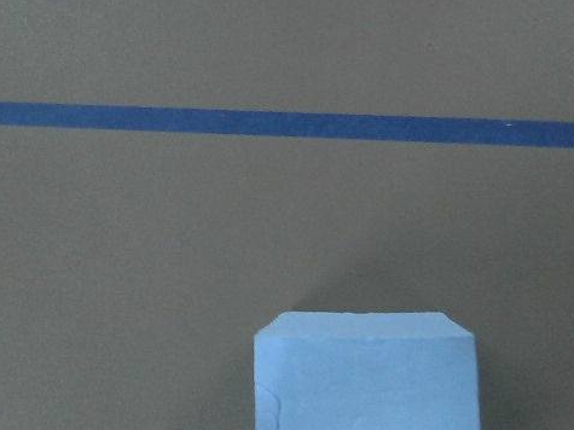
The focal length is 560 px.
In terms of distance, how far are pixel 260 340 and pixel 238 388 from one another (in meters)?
0.074

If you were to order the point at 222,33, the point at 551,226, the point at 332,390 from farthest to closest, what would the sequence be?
the point at 222,33, the point at 551,226, the point at 332,390

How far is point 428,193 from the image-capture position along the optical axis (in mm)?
215

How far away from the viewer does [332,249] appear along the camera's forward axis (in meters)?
0.219

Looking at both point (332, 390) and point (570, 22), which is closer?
point (332, 390)

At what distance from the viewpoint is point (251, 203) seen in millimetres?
224

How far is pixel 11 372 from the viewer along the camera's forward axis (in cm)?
23.3

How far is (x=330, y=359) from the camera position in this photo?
0.151m

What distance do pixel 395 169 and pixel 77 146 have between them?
0.132 m

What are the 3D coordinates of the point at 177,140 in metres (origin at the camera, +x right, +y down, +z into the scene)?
(-0.045, -0.031, 0.231)

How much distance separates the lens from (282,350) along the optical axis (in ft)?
0.503

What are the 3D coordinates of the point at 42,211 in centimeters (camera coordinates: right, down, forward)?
(-10.2, -0.1, 23.6)

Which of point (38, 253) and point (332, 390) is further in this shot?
point (38, 253)

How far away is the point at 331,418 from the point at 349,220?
8.7 cm

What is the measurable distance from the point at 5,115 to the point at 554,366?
0.795 feet

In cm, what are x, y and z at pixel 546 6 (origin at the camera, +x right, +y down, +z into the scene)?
(10.2, -8.2, 21.4)

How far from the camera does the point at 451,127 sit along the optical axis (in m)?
0.216

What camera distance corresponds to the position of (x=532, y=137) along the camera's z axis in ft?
0.693

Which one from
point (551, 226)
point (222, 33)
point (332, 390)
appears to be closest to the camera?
point (332, 390)

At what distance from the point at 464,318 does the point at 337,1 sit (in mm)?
135

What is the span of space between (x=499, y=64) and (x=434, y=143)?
0.040m

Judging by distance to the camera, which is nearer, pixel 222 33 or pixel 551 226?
pixel 551 226

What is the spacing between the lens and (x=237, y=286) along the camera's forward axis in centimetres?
22.3
